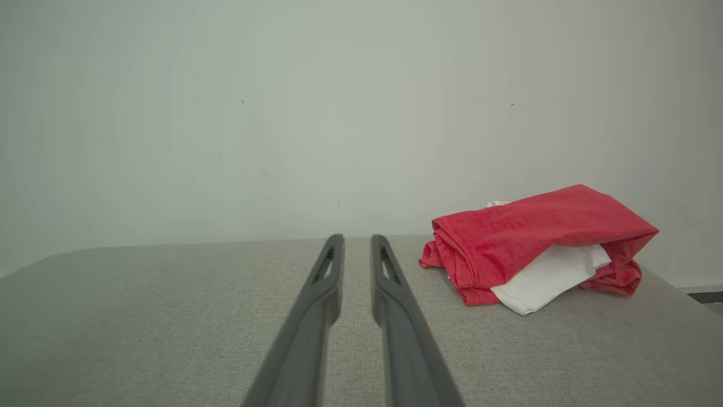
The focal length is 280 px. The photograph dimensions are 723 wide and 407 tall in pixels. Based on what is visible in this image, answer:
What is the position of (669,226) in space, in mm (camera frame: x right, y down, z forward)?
(733, 57, 634)

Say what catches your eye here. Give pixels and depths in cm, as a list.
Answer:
- garment (525, 237): 29.8 cm

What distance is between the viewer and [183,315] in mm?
310

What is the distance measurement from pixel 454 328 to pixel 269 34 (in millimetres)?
605

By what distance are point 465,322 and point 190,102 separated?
67.4cm

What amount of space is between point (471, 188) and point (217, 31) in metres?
0.633

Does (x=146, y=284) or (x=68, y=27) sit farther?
(x=68, y=27)

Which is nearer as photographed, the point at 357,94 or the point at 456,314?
the point at 456,314

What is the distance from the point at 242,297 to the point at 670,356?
0.427m

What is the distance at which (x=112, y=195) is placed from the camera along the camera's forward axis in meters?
0.702

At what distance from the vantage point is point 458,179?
63.2cm

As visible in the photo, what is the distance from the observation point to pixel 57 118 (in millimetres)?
641

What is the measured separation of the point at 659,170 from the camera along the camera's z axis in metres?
0.586

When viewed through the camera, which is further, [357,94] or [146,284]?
[357,94]

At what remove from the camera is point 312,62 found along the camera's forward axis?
0.565 metres

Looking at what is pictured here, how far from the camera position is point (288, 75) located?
22.69 inches

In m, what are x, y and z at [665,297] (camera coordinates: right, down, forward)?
(0.343, 0.107, 0.298)

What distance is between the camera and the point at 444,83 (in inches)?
22.23
